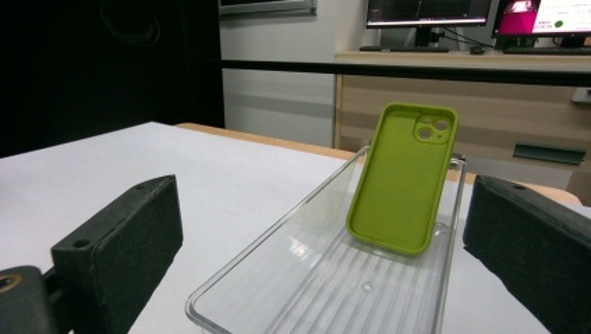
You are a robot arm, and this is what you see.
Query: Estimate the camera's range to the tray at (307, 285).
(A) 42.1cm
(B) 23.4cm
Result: (B) 23.4cm
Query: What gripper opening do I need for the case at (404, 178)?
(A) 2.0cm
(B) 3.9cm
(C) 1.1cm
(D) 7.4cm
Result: (D) 7.4cm
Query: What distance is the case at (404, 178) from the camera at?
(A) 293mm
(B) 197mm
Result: (A) 293mm
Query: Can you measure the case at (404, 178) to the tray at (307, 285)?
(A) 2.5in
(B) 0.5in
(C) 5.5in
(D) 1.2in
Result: (C) 5.5in
